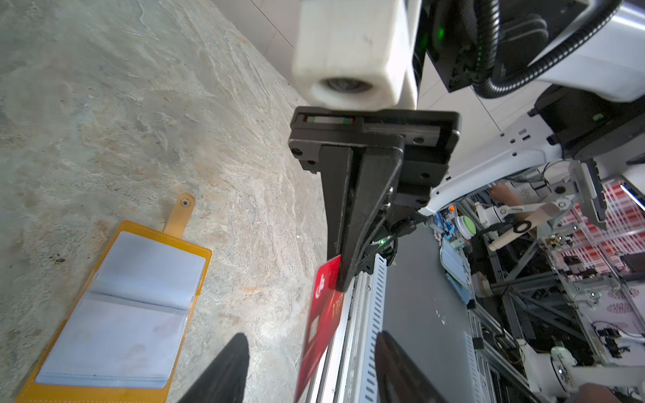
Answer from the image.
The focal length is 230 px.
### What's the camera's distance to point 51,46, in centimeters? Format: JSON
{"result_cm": 30}

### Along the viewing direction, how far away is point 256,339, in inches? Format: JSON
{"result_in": 12}

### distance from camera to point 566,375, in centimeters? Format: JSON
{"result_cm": 72}

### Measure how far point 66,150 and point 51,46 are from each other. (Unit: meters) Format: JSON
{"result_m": 0.15}

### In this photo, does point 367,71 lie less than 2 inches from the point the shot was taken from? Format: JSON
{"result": false}

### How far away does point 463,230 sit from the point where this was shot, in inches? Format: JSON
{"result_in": 33}

